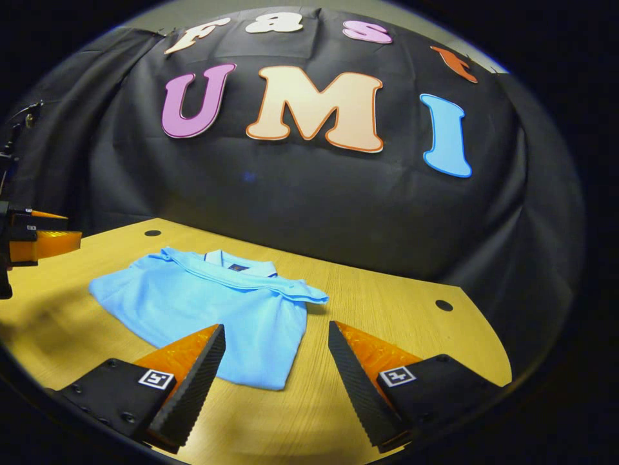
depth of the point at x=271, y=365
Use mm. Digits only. 197
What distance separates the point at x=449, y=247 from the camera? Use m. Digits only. 0.54
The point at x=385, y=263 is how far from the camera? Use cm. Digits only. 57
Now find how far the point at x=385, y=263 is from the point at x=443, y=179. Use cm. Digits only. 33
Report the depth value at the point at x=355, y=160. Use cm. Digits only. 50
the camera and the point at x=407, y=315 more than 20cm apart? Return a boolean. true
